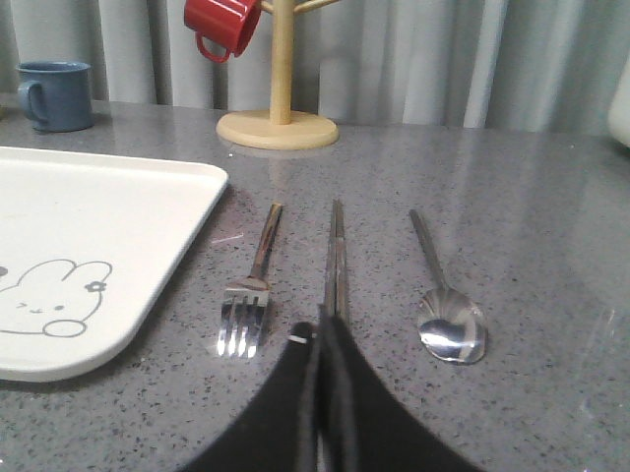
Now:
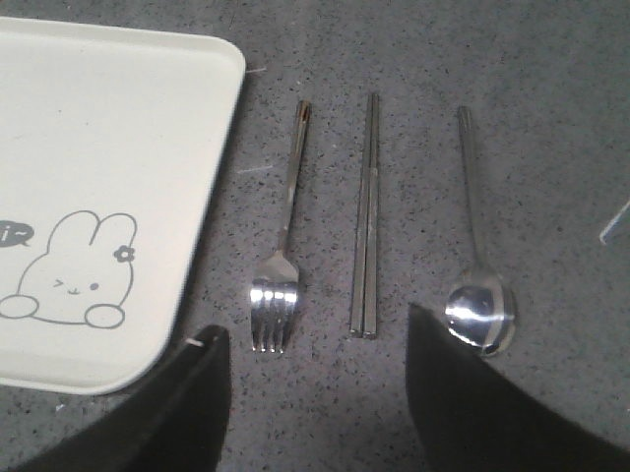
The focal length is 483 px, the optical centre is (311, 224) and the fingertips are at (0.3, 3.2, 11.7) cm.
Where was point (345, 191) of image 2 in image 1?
[314, 253]
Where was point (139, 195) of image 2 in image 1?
[118, 251]
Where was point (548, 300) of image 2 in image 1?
[516, 324]
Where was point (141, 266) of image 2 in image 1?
[110, 295]
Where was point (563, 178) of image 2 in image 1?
[509, 250]
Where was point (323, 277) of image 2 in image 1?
[294, 307]
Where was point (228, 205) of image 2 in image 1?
[204, 260]
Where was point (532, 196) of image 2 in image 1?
[484, 259]
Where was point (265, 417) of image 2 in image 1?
[228, 410]
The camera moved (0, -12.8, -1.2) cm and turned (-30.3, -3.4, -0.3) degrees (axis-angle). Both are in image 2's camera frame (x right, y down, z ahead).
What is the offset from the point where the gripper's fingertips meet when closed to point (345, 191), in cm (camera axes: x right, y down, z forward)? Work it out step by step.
In image 1: (314, 253)
Lens distortion: small
Without the rotation = (314, 253) rotated by (30.3, 3.4, 0.3) degrees = (346, -21)
Disparity in y = -21 - 191 = -212 px
Pixels from centre = -21 - 224 = -245 px
Depth = (focal length * move down - pixels from centre * move ahead) / disparity = (483 * (-12.8) - (-245) * (-1.2)) / (-212) = (-6182.4 - 294) / (-212) = -6476.4 / (-212) = 30.5 cm
Right of the camera = (x - centre x) * depth / focal length = (345 - 311) * 30.5 / 483 = 2.1 cm
Down from the camera = (y - centre y) * depth / focal length = (191 - 224) * 30.5 / 483 = -2.1 cm
Offset = (right, down, depth) - fingertips = (2.1, -2.1, 30.5) - (0.3, 3.2, 11.7) = (1.8, -5.3, 18.8) cm
Between the fingers? no
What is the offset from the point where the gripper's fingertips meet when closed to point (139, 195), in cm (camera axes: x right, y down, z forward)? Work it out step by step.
In image 1: (118, 251)
Lens distortion: small
Without the rotation = (118, 251) rotated by (30.3, 3.4, 0.3) degrees = (131, -22)
Disparity in y = -22 - 195 = -217 px
Pixels from centre = -22 - 224 = -246 px
Depth = (focal length * move down - pixels from centre * move ahead) / disparity = (483 * (-12.8) - (-246) * (-1.2)) / (-217) = (-6182.4 - 295.2) / (-217) = -6477.6 / (-217) = 29.9 cm
Right of the camera = (x - centre x) * depth / focal length = (139 - 311) * 29.9 / 483 = -10.6 cm
Down from the camera = (y - centre y) * depth / focal length = (195 - 224) * 29.9 / 483 = -1.8 cm
Offset = (right, down, depth) - fingertips = (-10.6, -1.8, 29.9) - (0.3, 3.2, 11.7) = (-10.9, -5.0, 18.2) cm
Between the fingers? no
